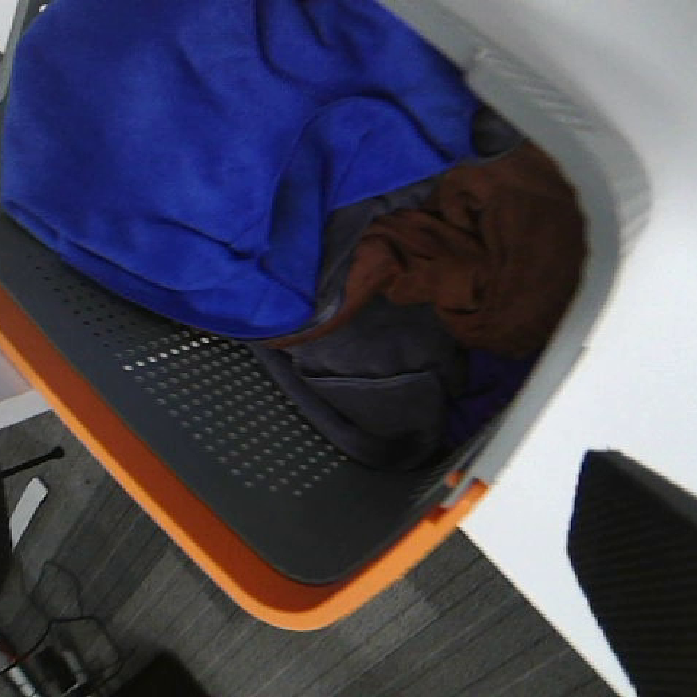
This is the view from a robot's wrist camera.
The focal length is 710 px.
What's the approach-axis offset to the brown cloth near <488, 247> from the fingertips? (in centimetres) 27.6 cm
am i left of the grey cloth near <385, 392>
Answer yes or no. yes
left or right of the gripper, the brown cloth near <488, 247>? right
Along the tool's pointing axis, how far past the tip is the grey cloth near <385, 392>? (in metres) 0.262 m
